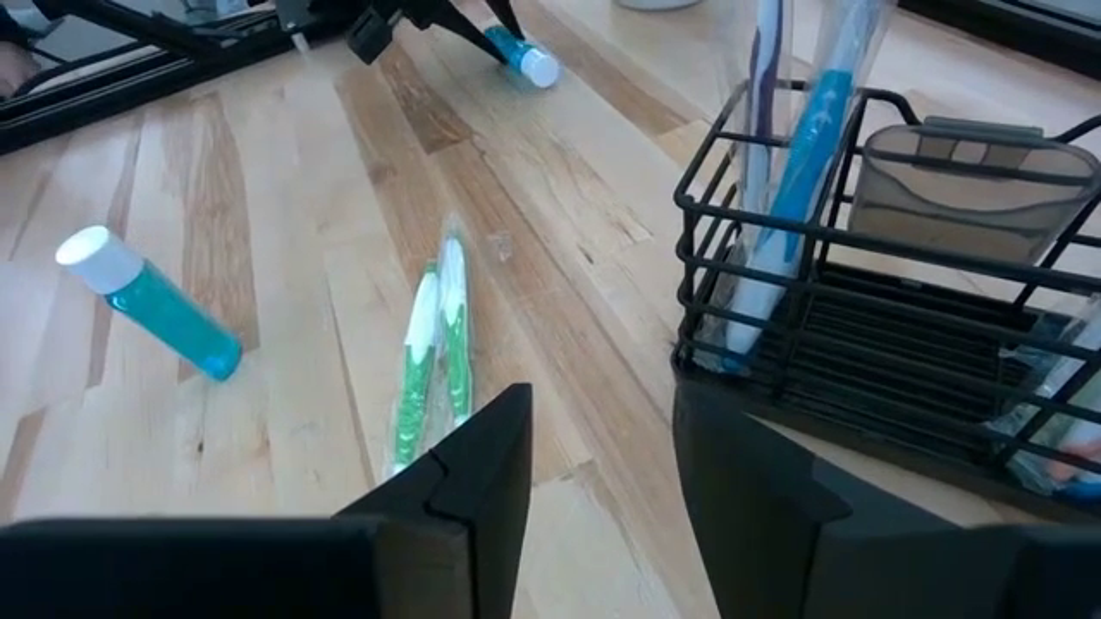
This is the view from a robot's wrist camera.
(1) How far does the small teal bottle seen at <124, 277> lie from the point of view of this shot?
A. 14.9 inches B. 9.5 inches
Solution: B
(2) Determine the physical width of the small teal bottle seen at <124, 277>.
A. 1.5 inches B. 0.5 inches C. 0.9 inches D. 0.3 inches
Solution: C
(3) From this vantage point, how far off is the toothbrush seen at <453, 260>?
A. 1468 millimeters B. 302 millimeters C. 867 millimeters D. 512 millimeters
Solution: B
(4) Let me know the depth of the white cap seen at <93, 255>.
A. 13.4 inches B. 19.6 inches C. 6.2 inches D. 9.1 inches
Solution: D
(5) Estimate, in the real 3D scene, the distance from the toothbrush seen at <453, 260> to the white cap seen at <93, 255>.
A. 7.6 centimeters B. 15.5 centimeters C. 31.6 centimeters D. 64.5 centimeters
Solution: B
